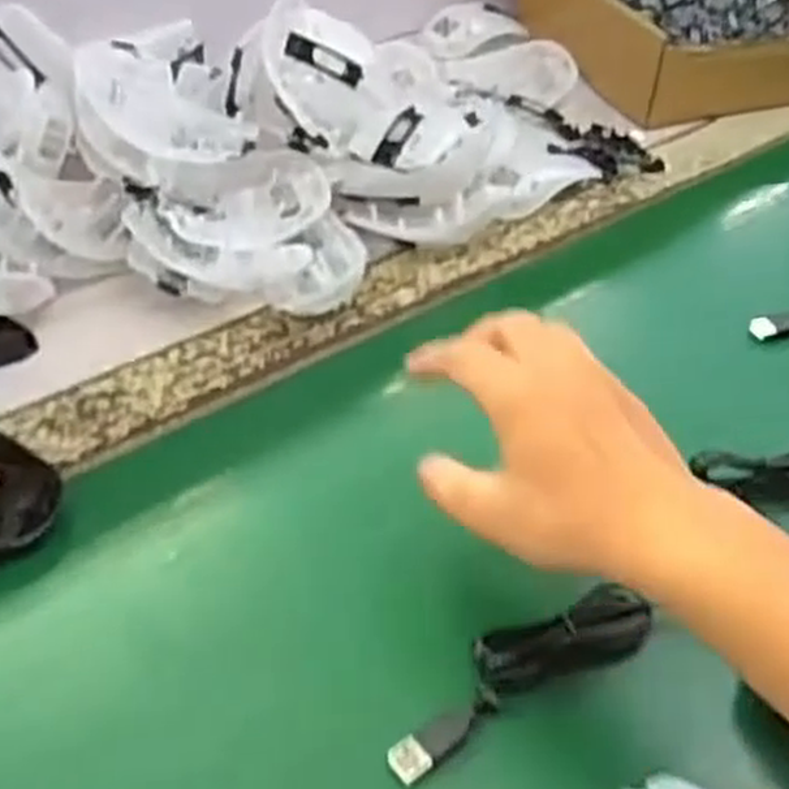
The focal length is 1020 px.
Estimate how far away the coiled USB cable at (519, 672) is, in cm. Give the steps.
Endpoints: (385, 758), (647, 601)
Real size ≈ 12.5 cm
Apparent size = √((647 - 385)² + (758 - 601)²) = 305 px
Distance = focal length · real size / apparent size = 1020 · 12.5 / 305 = 41.8 cm
